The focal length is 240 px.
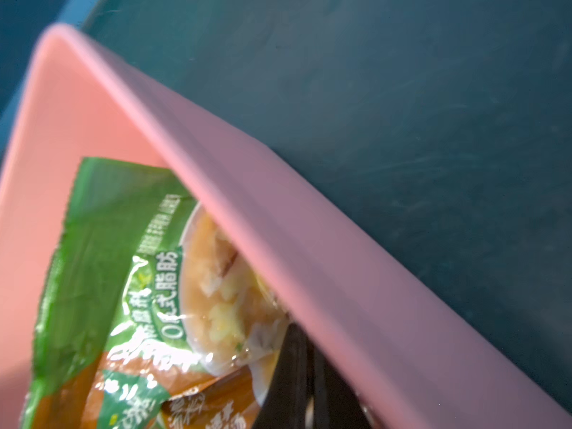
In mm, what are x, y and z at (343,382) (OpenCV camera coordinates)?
(16, 42, 65)

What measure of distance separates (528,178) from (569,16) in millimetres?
51

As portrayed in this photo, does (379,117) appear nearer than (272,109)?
Yes

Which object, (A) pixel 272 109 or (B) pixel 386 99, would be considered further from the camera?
(A) pixel 272 109

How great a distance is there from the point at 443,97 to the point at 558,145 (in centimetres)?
4.0

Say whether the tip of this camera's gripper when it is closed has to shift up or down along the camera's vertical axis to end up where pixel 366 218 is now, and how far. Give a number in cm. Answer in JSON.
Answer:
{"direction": "up", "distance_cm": 4.7}

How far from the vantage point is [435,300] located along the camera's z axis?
0.09m

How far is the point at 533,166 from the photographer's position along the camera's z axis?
78 millimetres

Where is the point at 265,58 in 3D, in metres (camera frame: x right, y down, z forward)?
(-0.011, -0.080, 0.130)

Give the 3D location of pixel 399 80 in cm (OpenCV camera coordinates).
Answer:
(4.9, -5.3, 9.9)

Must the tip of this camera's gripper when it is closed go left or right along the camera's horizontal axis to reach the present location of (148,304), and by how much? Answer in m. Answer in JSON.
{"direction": "left", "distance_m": 0.062}

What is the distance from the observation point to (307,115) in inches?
4.70

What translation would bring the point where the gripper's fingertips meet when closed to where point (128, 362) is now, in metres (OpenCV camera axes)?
(-0.070, 0.004, 0.001)

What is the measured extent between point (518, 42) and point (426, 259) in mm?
80

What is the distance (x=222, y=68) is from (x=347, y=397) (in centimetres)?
16.0

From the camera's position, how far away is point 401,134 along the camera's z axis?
9.8 centimetres

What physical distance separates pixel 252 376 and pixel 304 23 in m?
0.15

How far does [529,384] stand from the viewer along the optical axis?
0.08 meters

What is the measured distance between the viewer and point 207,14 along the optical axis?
15.1 cm

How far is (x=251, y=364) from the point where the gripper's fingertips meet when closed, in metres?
0.02

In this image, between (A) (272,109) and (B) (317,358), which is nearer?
(B) (317,358)

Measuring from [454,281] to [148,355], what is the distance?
120 millimetres

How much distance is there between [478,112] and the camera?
0.280 ft

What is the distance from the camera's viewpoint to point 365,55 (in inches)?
4.14

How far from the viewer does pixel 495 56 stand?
3.25 inches
